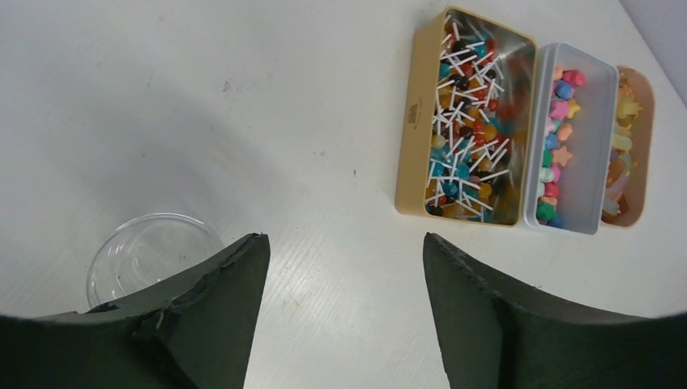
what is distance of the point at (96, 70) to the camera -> 26.1 centimeters.
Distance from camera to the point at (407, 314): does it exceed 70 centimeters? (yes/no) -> No.
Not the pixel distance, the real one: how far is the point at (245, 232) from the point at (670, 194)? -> 60.3 centimeters.
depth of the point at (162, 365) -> 6.5 centimeters.
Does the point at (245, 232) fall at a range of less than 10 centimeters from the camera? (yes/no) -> No.
